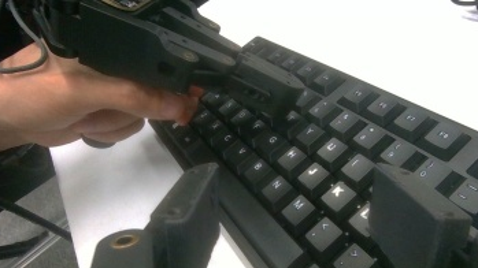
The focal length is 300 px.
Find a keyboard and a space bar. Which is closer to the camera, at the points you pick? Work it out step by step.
Keyboard: at (299, 160), depth ≈ 17.0 cm
Space bar: at (280, 250), depth ≈ 14.4 cm
Compare the depths: 14.4 < 17.0
Answer: space bar
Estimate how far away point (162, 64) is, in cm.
14.9
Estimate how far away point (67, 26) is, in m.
0.135
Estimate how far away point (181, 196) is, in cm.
7.6
